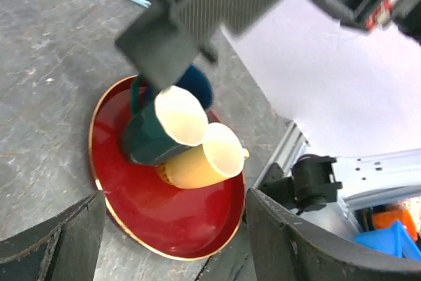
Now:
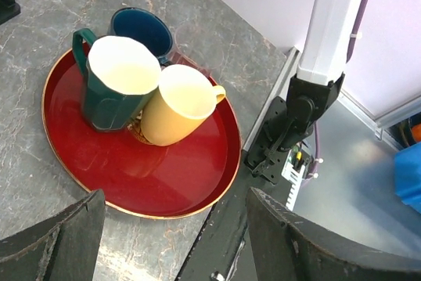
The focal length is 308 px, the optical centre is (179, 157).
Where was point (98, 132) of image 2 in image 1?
[130, 163]
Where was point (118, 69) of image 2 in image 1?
[176, 118]
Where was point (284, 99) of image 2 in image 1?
[281, 166]
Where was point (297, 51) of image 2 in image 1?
[295, 125]
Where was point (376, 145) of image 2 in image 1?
[343, 223]
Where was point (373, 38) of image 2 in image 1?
[360, 133]
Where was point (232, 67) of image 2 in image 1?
[243, 127]
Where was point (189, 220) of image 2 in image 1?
[191, 263]
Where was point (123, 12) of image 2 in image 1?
hidden
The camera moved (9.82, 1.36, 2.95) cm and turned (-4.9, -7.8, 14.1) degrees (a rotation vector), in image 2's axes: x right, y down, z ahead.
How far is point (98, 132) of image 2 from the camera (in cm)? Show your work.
In image 1: (130, 163)
Lens distortion: small
Corrected for the turn = (130, 163) rotated by (4.9, 7.8, -14.1) degrees = (172, 143)
Parallax in x = 172 - 98 = 74 px
Pixels from centre = 172 - 179 = -7 px
Depth = (focal length · move right - pixels from centre · move ahead) / parallax = (308 · 9.82 - (-7) · 2.95) / 74 = (3024.56 - (-20.65)) / 74 = 3045.21 / 74 = 41.2 cm
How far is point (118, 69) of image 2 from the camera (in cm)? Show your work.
In image 1: (176, 118)
Lens distortion: small
Corrected for the turn = (176, 118) rotated by (4.9, 7.8, -14.1) degrees = (205, 88)
Parallax in x = 205 - 118 = 87 px
Pixels from centre = 205 - 179 = 26 px
Depth = (focal length · move right - pixels from centre · move ahead) / parallax = (308 · 9.82 - 26 · 2.95) / 87 = (3024.56 - 76.7) / 87 = 2947.86 / 87 = 33.9 cm
